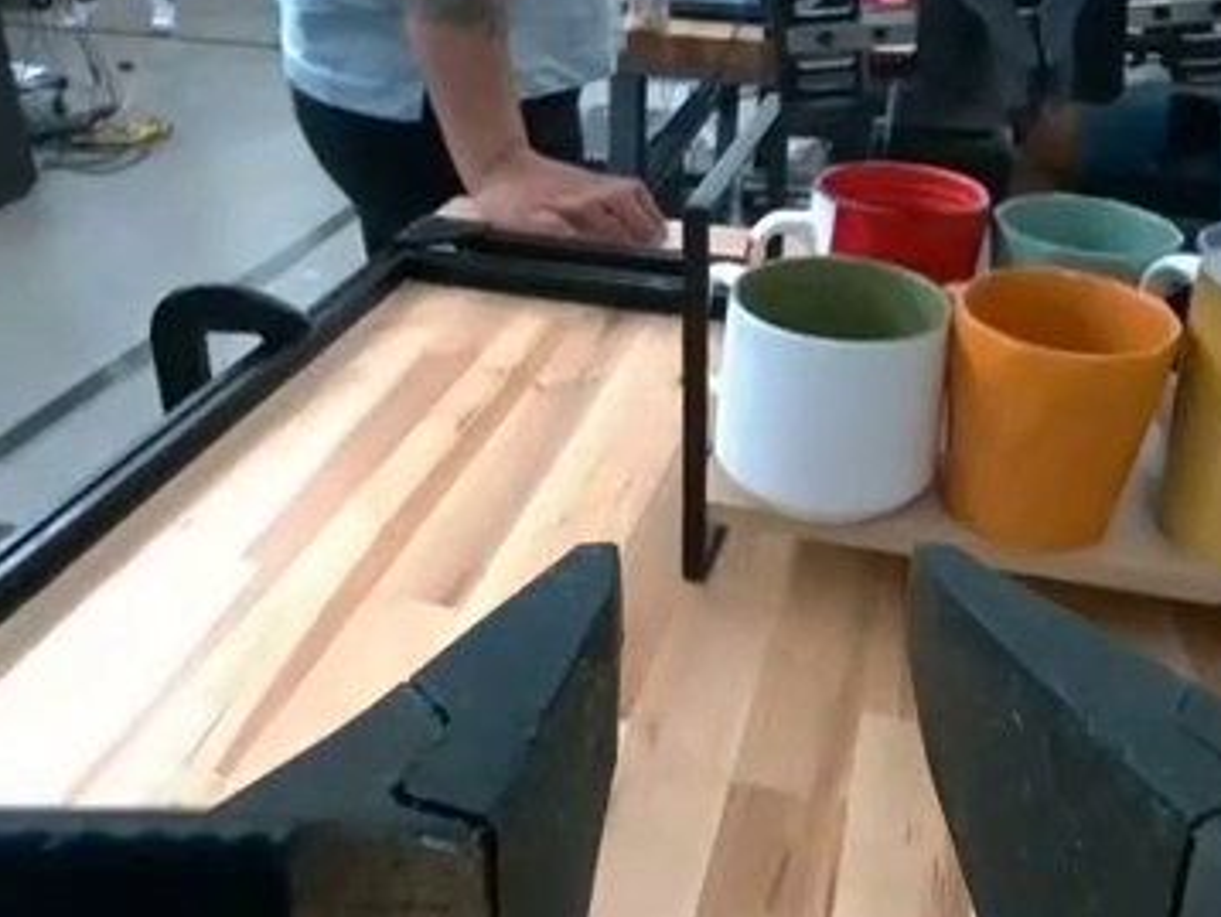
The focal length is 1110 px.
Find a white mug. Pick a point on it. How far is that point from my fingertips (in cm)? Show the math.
Where the fingertips would meet: at (781, 598), depth ≈ 11.0 cm
White mug: at (827, 380), depth ≈ 44.4 cm
Ahead = object depth - fingertip depth = 44.4 - 11.0 = 33.4 cm
Right of the fingertips ≈ 4.9 cm
Down from the fingertips ≈ -2.9 cm
Total distance = √(ahead² + right² + down²) = √(33.4² + 4.9² + (-2.9)²) = 33.9 cm
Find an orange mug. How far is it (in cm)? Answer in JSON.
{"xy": [1093, 380], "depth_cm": 41.7}
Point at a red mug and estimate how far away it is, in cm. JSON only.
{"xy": [895, 209], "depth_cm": 56.4}
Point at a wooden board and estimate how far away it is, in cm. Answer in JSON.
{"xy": [462, 448], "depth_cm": 61.8}
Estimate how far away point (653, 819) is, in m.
0.40
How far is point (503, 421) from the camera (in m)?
0.65
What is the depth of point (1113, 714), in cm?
7.1
